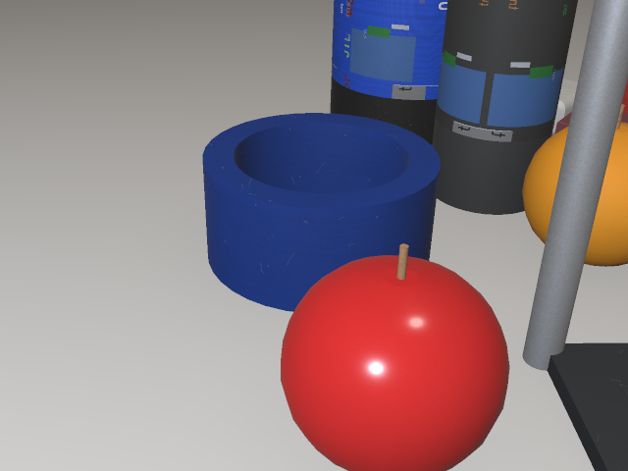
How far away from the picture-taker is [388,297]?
205 millimetres

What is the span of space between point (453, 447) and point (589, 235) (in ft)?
0.303

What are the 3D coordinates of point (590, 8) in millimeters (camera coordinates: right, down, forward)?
(296, -243, 802)

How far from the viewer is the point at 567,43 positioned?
13.89 inches

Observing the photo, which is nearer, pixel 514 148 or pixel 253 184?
pixel 253 184

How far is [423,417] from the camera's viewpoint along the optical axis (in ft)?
0.639

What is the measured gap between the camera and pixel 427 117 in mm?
419

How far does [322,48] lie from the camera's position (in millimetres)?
642

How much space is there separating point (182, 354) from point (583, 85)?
0.167 meters

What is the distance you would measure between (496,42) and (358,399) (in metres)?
0.208

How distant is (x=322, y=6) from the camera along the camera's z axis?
78.1 cm

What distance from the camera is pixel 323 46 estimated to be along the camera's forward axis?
64.8cm

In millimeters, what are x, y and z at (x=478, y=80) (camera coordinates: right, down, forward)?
(77, -73, 353)

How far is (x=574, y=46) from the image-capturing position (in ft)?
2.187

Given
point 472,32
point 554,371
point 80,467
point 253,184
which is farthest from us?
point 472,32

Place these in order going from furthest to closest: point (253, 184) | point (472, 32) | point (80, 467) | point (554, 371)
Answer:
1. point (472, 32)
2. point (253, 184)
3. point (554, 371)
4. point (80, 467)

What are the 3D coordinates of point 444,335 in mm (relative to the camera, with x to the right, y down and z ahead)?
(35, 26, 199)

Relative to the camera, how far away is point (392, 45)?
40.0 cm

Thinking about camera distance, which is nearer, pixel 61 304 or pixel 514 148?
pixel 61 304

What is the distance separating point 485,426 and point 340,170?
0.607ft

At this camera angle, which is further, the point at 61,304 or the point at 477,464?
the point at 61,304

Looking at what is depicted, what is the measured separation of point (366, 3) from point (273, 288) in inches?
7.02

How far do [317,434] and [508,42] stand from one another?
213 millimetres
